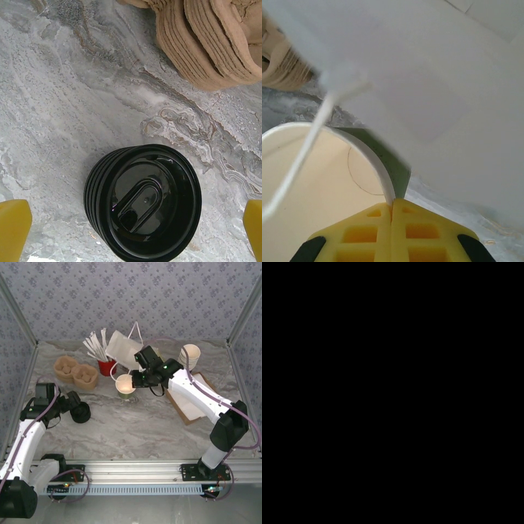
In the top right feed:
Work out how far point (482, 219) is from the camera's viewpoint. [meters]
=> Estimated at 0.261 meters.
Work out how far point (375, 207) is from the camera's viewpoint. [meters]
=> Estimated at 0.084 meters.
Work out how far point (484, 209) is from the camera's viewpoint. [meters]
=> Estimated at 0.260 meters.
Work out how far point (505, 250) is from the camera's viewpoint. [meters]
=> Estimated at 0.251 meters.
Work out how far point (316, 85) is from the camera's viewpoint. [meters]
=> Estimated at 0.344 meters.
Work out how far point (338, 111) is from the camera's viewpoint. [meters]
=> Estimated at 0.330 meters.
